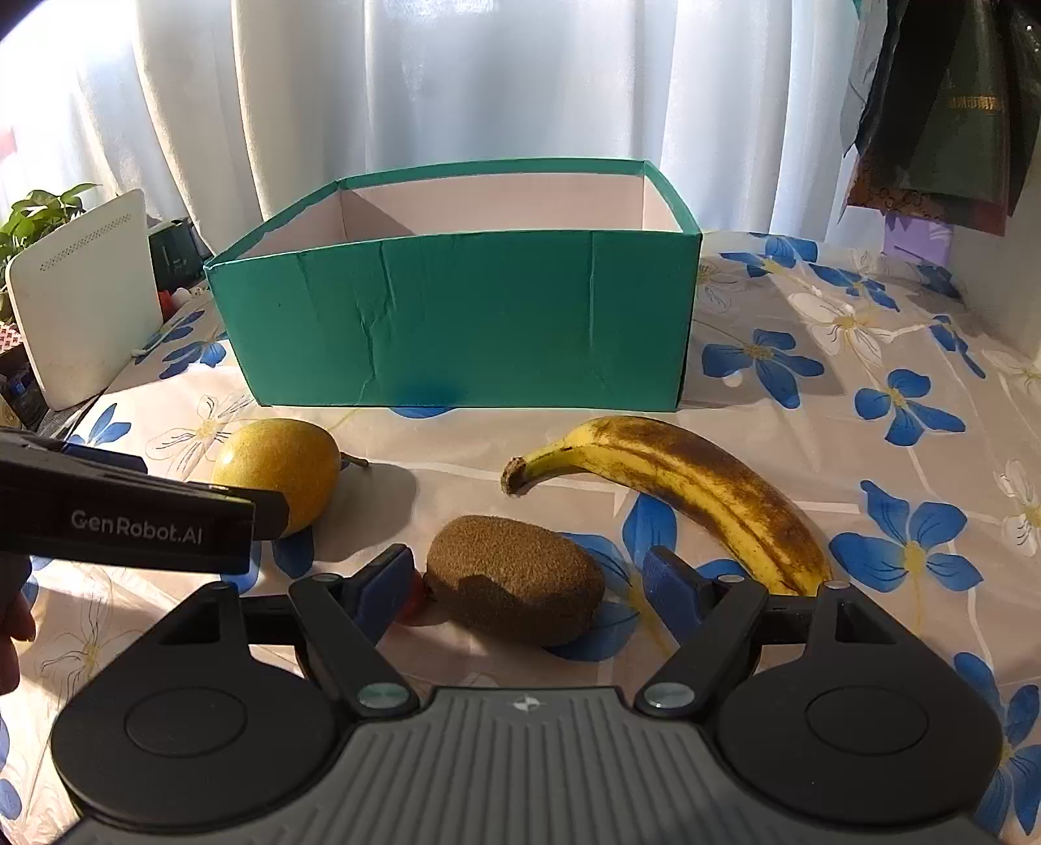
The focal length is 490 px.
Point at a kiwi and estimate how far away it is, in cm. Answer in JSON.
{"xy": [511, 579], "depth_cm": 16.7}
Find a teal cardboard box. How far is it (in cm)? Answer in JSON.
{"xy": [518, 283], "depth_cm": 23.1}
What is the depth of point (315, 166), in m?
0.477
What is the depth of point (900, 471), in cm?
23.0
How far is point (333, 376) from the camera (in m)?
0.281
